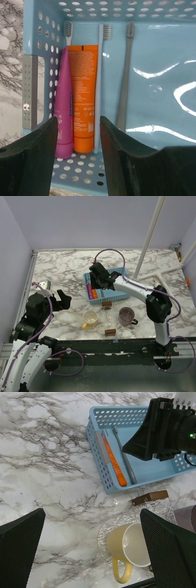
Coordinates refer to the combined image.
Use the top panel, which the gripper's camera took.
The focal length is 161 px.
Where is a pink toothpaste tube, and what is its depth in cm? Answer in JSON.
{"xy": [62, 106], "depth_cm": 20.9}
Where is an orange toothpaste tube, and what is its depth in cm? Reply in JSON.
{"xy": [83, 90], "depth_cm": 21.7}
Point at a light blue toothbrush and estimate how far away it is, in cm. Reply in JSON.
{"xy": [99, 82], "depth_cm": 22.2}
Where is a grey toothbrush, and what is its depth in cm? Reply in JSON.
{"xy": [126, 73], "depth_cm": 22.2}
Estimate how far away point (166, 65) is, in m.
0.213
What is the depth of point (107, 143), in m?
0.096
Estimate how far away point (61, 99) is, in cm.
20.9
